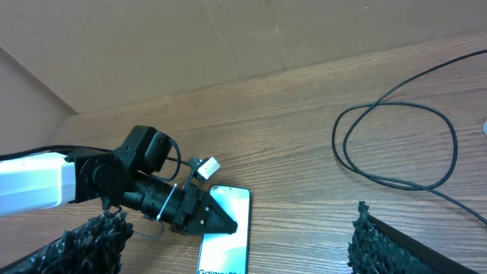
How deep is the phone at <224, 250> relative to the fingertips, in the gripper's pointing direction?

Estimated 21.5 cm.

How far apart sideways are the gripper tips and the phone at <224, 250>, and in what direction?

It comes to 2.9 cm to the left.

